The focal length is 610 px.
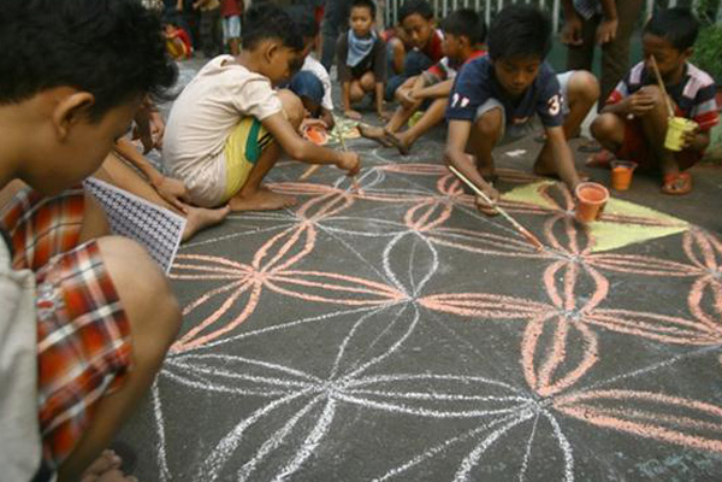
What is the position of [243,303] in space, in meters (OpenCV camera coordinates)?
(-0.39, 0.20, 2.02)

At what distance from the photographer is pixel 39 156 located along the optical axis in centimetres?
103

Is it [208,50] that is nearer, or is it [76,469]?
[76,469]

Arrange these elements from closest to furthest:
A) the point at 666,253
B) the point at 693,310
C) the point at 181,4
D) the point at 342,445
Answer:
the point at 342,445
the point at 693,310
the point at 666,253
the point at 181,4

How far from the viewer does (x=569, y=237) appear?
246cm

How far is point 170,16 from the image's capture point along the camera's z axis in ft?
32.1

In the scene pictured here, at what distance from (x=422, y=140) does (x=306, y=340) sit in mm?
2579

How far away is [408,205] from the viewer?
289 cm

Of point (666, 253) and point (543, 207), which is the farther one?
point (543, 207)

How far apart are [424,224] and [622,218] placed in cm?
86

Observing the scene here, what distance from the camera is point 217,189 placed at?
2.75m

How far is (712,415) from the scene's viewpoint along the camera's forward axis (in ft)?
4.76

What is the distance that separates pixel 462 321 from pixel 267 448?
0.75 meters

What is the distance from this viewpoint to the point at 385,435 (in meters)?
1.40

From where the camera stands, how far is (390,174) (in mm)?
3387

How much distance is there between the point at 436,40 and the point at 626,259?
9.13ft

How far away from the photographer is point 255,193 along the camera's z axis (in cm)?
294

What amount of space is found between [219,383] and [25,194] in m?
0.67

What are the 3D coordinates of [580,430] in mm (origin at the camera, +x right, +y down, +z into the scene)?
(503, 434, 1403)

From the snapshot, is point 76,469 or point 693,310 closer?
point 76,469

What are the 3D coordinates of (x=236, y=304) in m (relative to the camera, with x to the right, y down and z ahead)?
(-0.41, 0.21, 2.01)

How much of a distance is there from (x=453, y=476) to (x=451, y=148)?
1775 mm

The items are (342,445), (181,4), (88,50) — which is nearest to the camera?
(88,50)
